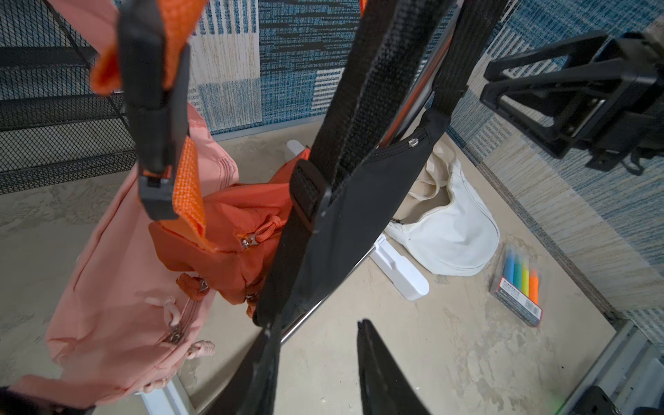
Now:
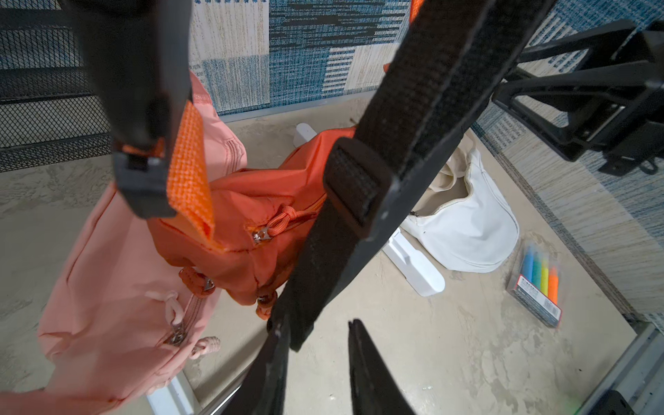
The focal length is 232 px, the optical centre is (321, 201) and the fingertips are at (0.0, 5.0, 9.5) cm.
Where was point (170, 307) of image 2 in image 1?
[168, 311]
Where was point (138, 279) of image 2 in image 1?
[139, 287]
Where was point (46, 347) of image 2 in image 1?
[54, 352]
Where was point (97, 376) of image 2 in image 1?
[103, 369]
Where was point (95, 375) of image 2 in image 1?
[102, 369]
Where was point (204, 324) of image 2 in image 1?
[199, 325]
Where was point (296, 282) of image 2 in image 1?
[273, 276]
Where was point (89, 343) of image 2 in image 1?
[94, 344]
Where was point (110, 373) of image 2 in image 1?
[114, 368]
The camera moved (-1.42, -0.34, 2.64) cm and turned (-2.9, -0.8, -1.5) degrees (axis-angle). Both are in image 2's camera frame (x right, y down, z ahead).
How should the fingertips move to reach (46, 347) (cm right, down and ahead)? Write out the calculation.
Match in image 1: (54, 352)
Lens distortion: small
Corrected for the turn = (54, 352) rotated by (2.9, 0.8, 1.5) degrees = (66, 327)
Shift in x = 66 - 46 = 20 px
Pixels from centre = 66 - 321 = -255 px
Depth = (focal length * move right - pixels from centre * move ahead) / shift = (232 * (-1.42) - (-255) * 2.64) / 20 = (-329.44 - (-673.2)) / 20 = 343.76 / 20 = 17.2 cm
Right of the camera: about -20.4 cm
Down from the camera: about 10.2 cm
From the fingertips = (right, down, depth) - fingertips = (-20.4, 10.2, 17.2) - (0.0, 5.0, 9.5) = (-20.4, 5.2, 7.7) cm
Between the fingers? no
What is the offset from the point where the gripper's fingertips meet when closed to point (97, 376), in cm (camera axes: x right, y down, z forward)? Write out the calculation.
Match in image 1: (103, 369)
Lens distortion: small
Corrected for the turn = (103, 369) rotated by (2.9, 0.8, 1.5) degrees = (112, 344)
Shift in y = 344 - 376 = -32 px
Pixels from centre = 344 - 201 = 143 px
Depth = (focal length * move down - pixels from centre * move ahead) / shift = (232 * (-0.34) - 143 * 2.64) / (-32) = (-78.88 - 377.52) / (-32) = -456.4 / (-32) = 14.3 cm
Right of the camera: about -13.8 cm
Down from the camera: about 10.1 cm
From the fingertips = (right, down, depth) - fingertips = (-13.8, 10.1, 14.3) - (0.0, 5.0, 9.5) = (-13.8, 5.1, 4.8) cm
Between the fingers? no
